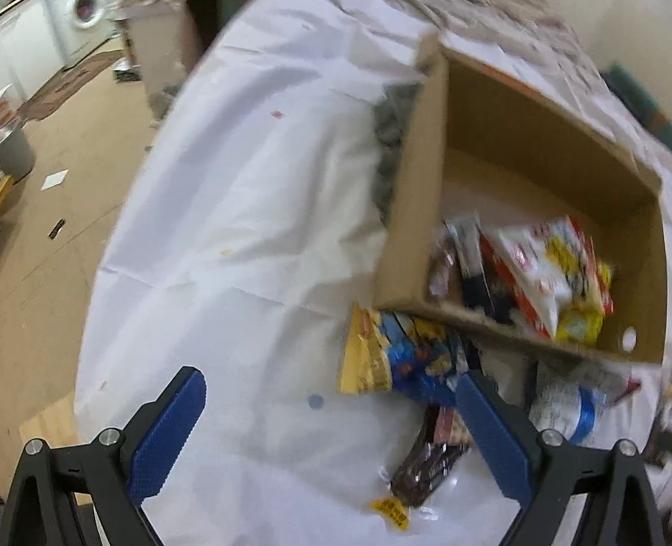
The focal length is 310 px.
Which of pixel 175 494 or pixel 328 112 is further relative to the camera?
pixel 328 112

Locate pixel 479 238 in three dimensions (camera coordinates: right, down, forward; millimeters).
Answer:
(117, -29, 235)

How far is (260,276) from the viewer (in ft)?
0.743

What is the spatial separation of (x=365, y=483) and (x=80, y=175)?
4.230 feet

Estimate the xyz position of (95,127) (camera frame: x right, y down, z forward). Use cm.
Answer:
(-105.9, -66.0, 95.9)

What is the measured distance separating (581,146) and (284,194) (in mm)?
275

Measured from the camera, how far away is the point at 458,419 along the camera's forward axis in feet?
0.592

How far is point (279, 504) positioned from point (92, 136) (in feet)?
4.841

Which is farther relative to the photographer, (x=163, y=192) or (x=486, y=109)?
(x=163, y=192)

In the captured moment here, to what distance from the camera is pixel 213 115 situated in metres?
0.263

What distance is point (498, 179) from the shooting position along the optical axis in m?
0.272

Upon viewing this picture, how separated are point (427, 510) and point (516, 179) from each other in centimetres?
31.1

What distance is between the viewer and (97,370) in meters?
0.178

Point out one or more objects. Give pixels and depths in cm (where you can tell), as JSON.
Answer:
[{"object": "washing machine", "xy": [84, 7]}, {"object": "dark wrapped snack", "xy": [429, 465], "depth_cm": 17.1}]

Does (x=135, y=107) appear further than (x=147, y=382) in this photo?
Yes

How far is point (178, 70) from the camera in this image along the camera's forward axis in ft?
1.529

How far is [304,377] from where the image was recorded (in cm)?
20.0

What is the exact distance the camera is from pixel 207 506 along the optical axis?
0.482 feet
